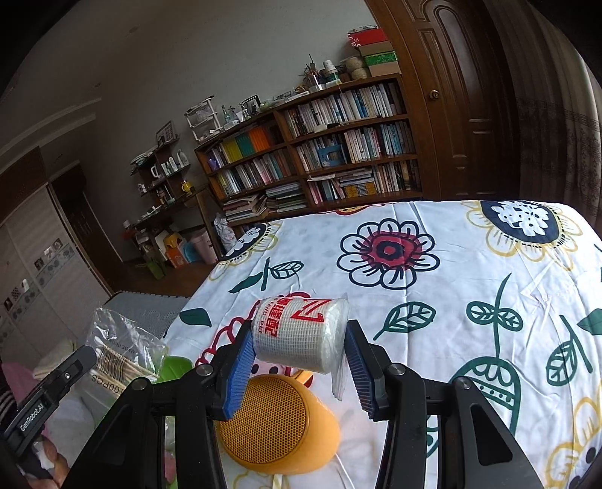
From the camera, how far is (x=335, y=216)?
0.442 metres

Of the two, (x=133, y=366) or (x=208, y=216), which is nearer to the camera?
(x=133, y=366)

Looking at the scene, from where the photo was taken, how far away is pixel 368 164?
130.5 cm

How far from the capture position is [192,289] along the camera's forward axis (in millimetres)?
1964

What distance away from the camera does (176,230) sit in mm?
2597

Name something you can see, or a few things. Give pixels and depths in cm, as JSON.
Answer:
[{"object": "white gauze roll", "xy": [301, 331], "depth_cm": 9.8}]

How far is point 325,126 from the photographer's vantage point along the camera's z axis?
50.29 inches

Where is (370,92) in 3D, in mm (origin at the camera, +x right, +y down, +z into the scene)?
(397, -1019, 1050)

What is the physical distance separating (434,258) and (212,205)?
1991 millimetres

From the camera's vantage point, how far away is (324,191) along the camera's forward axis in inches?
61.62

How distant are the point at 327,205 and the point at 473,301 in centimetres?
145.8

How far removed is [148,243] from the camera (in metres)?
2.540

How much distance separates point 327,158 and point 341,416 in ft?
4.941

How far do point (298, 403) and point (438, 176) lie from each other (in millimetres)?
1629

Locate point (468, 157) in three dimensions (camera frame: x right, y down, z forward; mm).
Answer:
(1129, -732, 1155)

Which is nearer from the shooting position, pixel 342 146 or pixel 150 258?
pixel 342 146

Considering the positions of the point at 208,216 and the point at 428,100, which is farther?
the point at 208,216

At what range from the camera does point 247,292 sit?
0.355 metres
